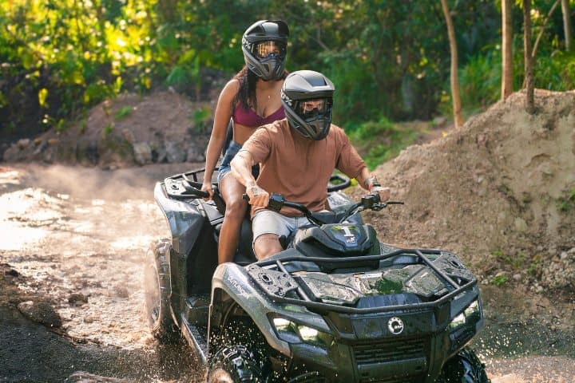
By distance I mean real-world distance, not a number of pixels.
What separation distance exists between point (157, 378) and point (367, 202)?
6.27 feet

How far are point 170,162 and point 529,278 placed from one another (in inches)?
316

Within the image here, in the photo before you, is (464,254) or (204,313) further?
(464,254)

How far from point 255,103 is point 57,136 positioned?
980 cm

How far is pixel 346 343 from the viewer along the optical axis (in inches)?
134

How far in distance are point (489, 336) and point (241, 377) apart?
3.01 metres

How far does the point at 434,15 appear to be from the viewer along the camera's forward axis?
1266 cm

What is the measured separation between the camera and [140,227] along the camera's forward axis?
9719 millimetres

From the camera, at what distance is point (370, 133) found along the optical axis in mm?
11969

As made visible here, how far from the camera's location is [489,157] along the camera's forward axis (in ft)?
26.0

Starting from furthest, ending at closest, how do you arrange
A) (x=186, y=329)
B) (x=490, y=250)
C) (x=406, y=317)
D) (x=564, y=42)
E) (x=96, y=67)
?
(x=96, y=67) > (x=564, y=42) > (x=490, y=250) > (x=186, y=329) > (x=406, y=317)

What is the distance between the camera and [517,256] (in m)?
7.20

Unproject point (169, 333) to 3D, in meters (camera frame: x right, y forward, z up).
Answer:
(-0.85, 5.59, -1.03)

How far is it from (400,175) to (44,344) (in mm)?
4446

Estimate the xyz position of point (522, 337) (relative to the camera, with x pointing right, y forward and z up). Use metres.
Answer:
(1.81, 5.99, -1.13)

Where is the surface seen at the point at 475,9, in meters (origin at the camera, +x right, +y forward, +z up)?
(3.07, 12.66, 2.98)

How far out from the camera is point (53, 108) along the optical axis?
15.3 m

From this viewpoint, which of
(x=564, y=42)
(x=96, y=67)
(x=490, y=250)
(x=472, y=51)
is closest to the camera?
(x=490, y=250)

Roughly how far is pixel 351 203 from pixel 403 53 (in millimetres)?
8504

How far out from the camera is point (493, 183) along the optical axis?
25.4 ft

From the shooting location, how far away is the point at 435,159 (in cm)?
826

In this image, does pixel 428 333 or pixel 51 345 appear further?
pixel 51 345

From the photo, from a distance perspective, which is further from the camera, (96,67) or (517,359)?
(96,67)
